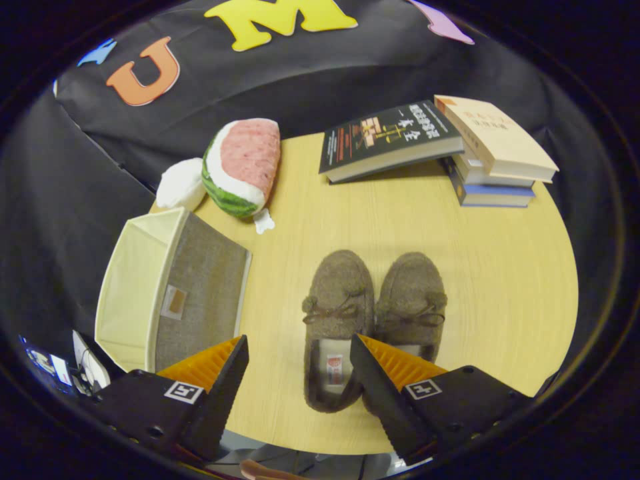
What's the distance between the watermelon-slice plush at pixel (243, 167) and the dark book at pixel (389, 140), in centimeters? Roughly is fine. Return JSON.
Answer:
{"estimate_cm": 27}
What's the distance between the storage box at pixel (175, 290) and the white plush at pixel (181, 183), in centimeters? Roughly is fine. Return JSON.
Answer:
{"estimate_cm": 36}
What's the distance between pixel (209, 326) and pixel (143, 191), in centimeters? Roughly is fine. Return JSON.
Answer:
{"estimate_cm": 101}
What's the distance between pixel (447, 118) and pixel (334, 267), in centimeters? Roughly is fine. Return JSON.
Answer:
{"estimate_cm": 35}
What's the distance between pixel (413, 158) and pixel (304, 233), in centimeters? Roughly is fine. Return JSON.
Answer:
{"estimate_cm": 24}
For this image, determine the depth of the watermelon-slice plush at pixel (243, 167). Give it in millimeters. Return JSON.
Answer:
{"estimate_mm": 350}
